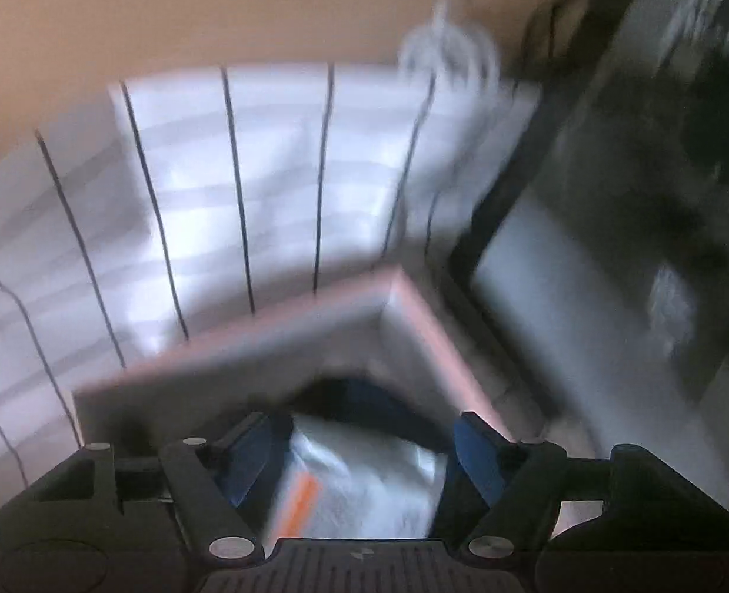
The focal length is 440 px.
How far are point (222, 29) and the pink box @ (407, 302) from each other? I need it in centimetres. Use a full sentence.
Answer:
Measured point to point, point (222, 29) and the pink box @ (407, 302) are 17.7 centimeters apart.
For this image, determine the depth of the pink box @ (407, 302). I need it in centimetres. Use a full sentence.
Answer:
As far as I can tell, the pink box @ (407, 302) is 25.6 centimeters from the camera.
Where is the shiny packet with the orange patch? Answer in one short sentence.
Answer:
It is inside the open box with the pink rim.
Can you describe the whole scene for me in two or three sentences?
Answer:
A dark gripper at the bottom of a blurry view is held over an open container with a pinkish rim, which has a silvery-white item with an orange patch in it. Behind it is a pale, shiny surface crossed by thin dark lines, with a tan area beyond. A large dark and grey object fills the right side.
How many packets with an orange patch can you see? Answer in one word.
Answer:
One
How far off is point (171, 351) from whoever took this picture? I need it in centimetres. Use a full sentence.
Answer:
Point (171, 351) lies at roughly 19.2 centimeters from the camera.
